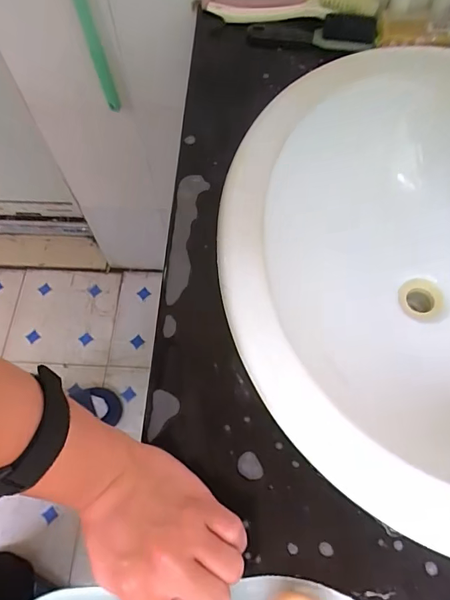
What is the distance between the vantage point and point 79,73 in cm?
76.1

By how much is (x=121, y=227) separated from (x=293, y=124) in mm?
762

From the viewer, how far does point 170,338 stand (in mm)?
397

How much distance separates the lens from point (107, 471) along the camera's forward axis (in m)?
0.302

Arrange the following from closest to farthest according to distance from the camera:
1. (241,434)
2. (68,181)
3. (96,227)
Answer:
(241,434) < (68,181) < (96,227)

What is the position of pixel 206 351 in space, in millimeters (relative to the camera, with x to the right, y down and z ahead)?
(-17, 47, 391)

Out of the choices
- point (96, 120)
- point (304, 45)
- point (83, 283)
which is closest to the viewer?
point (304, 45)

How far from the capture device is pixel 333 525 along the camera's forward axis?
0.327m

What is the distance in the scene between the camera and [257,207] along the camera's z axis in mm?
455

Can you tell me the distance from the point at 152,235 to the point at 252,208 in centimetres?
74.3

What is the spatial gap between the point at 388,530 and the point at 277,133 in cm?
39.0

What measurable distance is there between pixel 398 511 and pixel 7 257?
1.325 metres

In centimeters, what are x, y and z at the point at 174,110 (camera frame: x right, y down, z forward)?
(-8.7, -32.9, 75.1)

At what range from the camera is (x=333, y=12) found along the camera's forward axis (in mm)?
522

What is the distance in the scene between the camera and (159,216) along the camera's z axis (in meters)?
1.084

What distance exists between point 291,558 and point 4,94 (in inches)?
35.53

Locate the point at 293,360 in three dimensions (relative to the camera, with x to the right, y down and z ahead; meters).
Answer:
(0.062, 0.054, 0.387)

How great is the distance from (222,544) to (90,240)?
1153 mm

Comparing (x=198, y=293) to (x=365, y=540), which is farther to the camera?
(x=198, y=293)

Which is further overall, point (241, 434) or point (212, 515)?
point (241, 434)

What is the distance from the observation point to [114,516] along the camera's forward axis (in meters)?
0.299

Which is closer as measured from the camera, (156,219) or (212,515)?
(212,515)

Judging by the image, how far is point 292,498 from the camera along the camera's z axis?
337 mm
